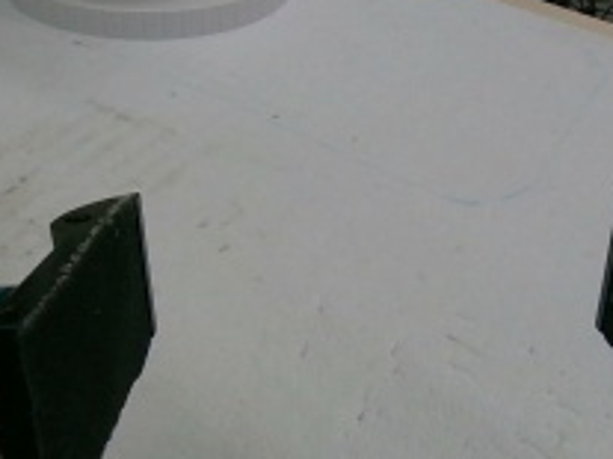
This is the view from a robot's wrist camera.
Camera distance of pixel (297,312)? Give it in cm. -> 20.8 centimeters
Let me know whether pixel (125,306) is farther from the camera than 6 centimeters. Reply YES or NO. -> YES
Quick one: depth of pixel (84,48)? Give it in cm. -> 32.8 centimeters
